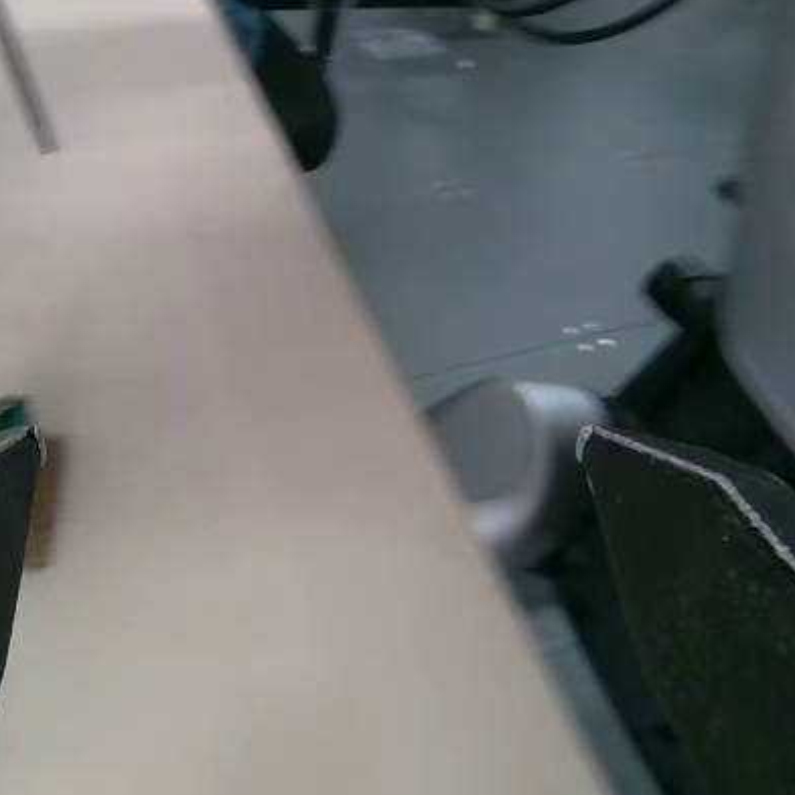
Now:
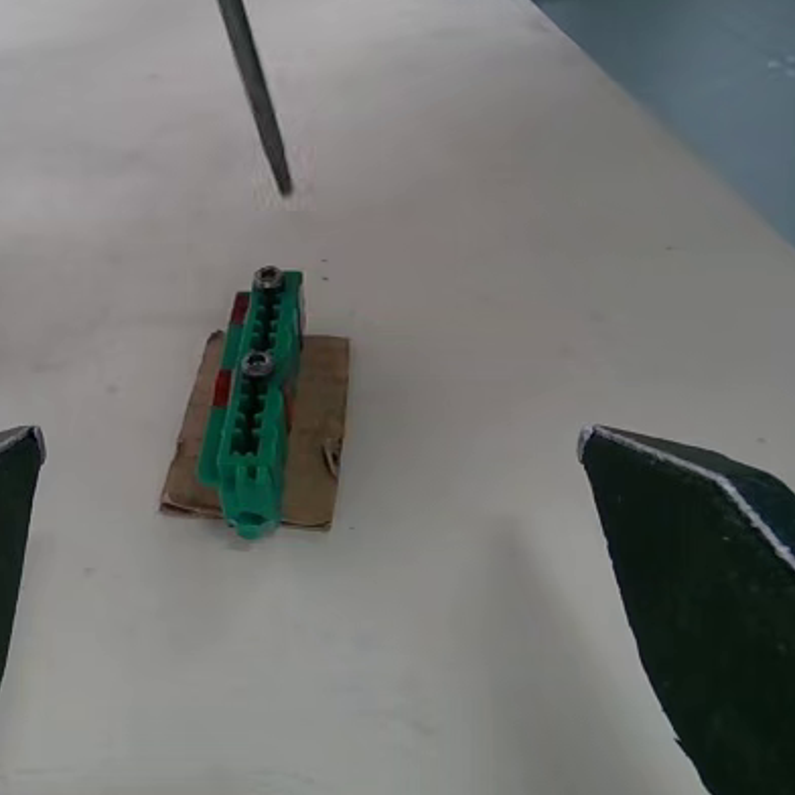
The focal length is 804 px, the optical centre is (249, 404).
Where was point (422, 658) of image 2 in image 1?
[100, 647]
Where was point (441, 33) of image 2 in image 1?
[232, 186]
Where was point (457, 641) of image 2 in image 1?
[123, 638]
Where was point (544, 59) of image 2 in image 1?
[300, 218]
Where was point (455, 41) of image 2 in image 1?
[240, 194]
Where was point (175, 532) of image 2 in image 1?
out of view
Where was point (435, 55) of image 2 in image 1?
[222, 205]
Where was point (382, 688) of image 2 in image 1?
[71, 664]
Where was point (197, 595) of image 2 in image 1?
out of view
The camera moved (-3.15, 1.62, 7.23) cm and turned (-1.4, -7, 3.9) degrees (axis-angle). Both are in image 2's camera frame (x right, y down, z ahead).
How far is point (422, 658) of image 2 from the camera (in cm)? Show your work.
Match in image 1: (100, 647)
Lens distortion: small
Without the rotation = (100, 647) rotated by (1.4, 7, -3.9) degrees = (216, 629)
Shift in x = 216 - 422 = -206 px
Pixels from centre = 216 - 249 = -33 px
Depth = (focal length · move right - pixels from centre · move ahead) / shift = (804 · (-3.15) - (-33) · 7.23) / (-206) = (-2532.6 - (-238.59)) / (-206) = -2294.01 / (-206) = 11.1 cm
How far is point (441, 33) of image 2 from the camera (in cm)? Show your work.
Match in image 1: (232, 186)
Lens distortion: small
Without the rotation = (232, 186) rotated by (1.4, 7, -3.9) degrees = (315, 162)
Shift in y = 162 - 33 = 129 px
Pixels from centre = 162 - 404 = -242 px
Depth = (focal length · move down - pixels from centre · move ahead) / shift = (804 · 1.62 - (-242) · 7.23) / 129 = (1302.48 - (-1749.66)) / 129 = 3052.14 / 129 = 23.7 cm
